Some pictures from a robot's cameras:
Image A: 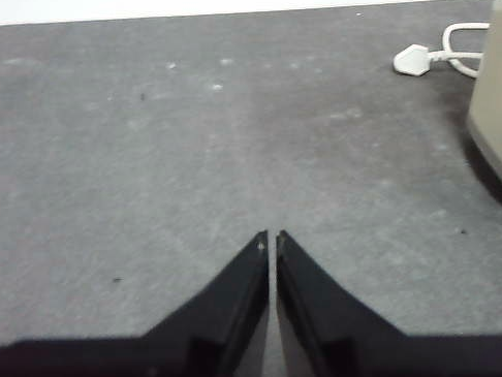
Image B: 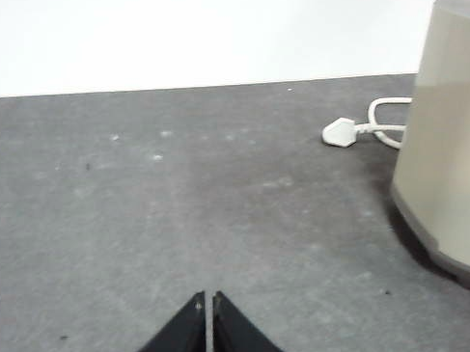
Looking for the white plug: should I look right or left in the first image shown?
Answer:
right
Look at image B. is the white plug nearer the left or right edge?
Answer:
right
